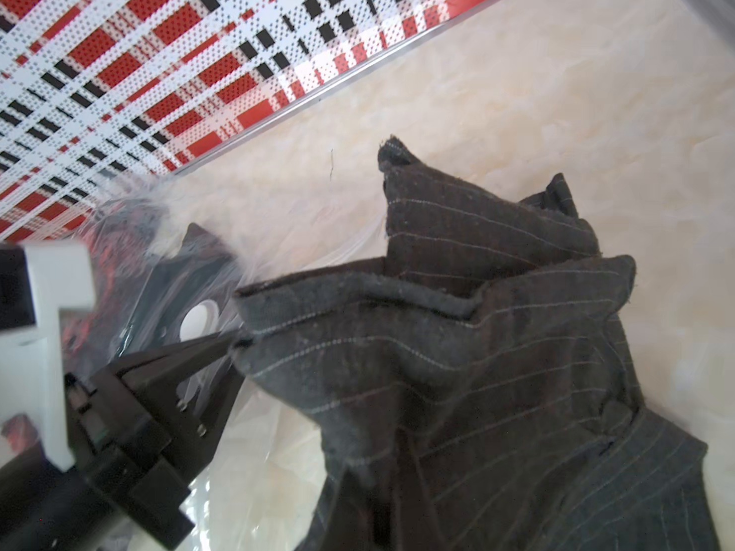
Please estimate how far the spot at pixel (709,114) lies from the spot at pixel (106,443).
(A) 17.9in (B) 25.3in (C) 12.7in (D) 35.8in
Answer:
(A)
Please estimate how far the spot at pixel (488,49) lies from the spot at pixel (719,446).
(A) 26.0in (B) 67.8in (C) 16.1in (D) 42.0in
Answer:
(C)
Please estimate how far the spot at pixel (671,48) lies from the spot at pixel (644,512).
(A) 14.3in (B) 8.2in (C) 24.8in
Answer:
(A)
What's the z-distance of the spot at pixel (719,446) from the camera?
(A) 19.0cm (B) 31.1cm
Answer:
(A)
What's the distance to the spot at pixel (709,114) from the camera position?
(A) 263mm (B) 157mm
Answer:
(A)
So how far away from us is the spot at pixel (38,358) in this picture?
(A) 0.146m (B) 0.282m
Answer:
(A)
